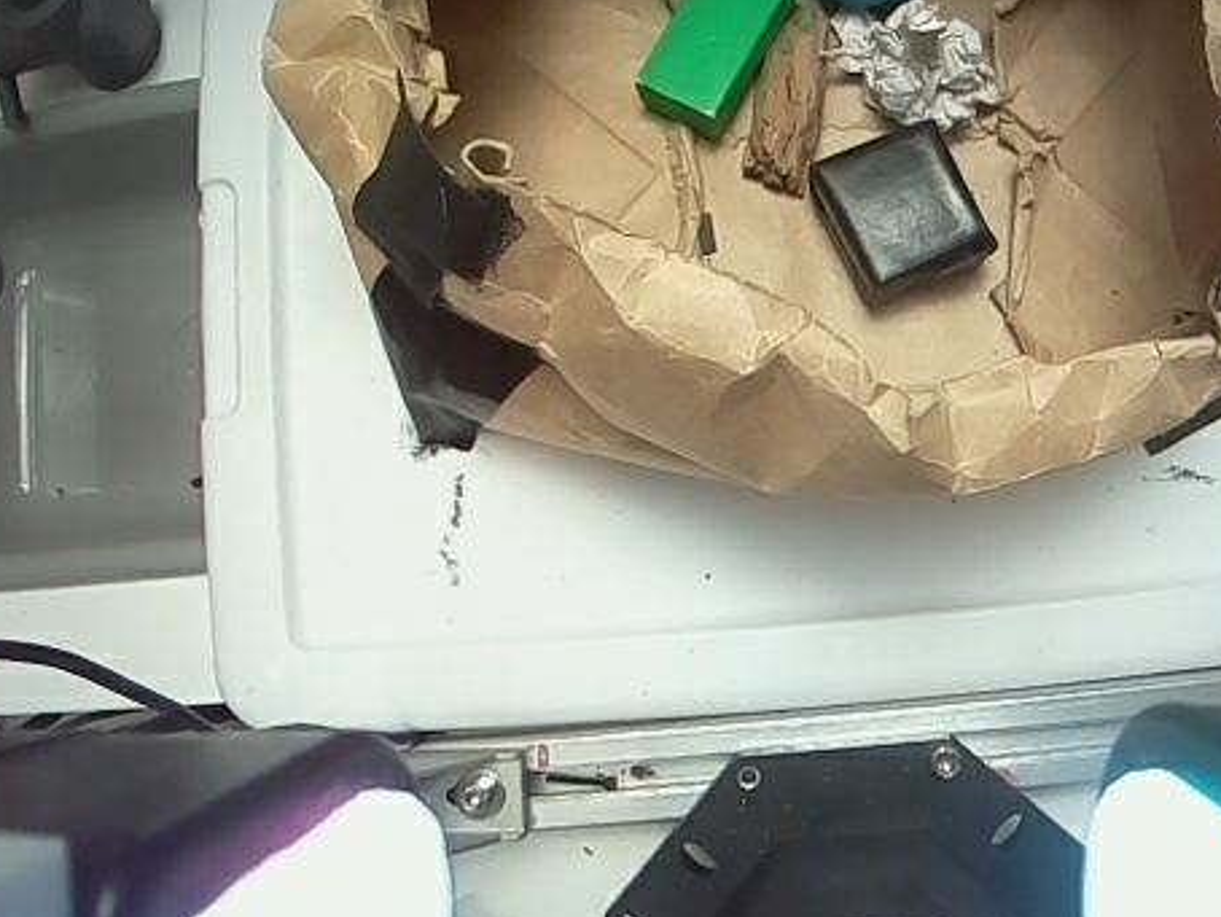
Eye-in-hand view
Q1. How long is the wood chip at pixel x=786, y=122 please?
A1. 2.6 inches

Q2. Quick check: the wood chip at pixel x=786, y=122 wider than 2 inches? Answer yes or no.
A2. no

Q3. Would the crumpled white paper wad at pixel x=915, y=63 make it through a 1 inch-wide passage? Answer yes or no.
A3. no

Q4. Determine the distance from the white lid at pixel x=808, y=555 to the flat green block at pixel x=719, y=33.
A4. 6.8 inches

